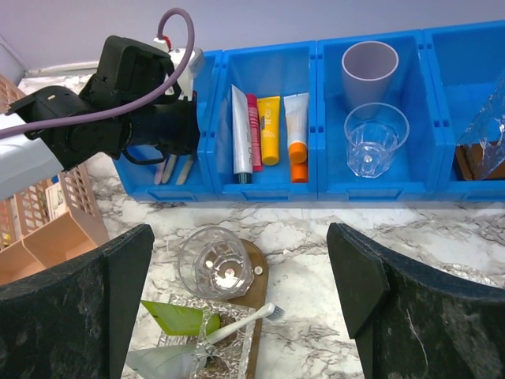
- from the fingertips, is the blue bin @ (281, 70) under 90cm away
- yes
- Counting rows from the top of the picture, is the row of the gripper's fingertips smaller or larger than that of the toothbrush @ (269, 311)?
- The row number is smaller for the gripper's fingertips.
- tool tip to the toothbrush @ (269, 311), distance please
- Around 14.9cm to the toothbrush @ (269, 311).
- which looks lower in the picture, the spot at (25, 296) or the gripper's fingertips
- The spot at (25, 296) is lower in the picture.
